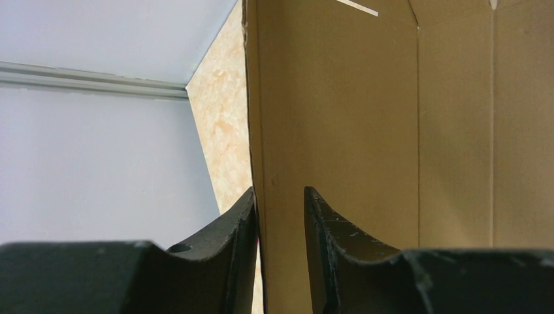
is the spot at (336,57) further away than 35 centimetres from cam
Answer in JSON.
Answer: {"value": false}
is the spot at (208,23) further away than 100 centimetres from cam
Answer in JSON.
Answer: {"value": false}
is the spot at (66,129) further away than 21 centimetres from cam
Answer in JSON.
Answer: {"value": true}
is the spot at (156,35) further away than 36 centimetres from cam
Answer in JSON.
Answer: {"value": true}
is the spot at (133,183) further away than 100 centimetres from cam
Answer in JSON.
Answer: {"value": false}
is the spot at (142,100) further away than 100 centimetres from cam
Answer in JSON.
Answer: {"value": false}
